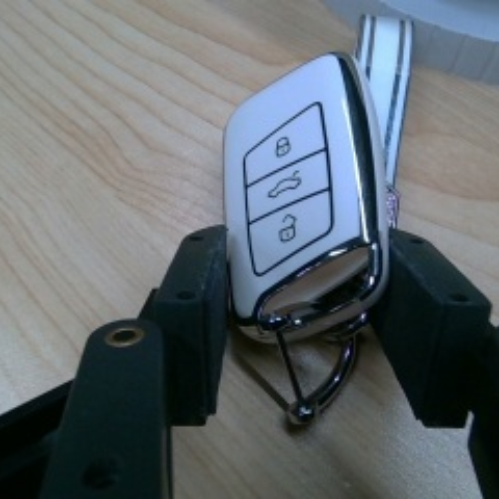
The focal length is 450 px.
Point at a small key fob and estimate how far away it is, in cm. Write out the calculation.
Pixel: (304, 175)
Opposite edges: (295, 69), (315, 331)
Span in the image = sqrt((315 - 295)^2 + (331 - 69)^2) = 263 px
Actual span ≈ 5.7 cm
Distance = focal length * actual span / span in the image = 450 * 5.7 / 263 = 9.8 cm
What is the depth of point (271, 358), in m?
0.10
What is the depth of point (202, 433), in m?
0.10
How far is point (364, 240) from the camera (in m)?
0.08
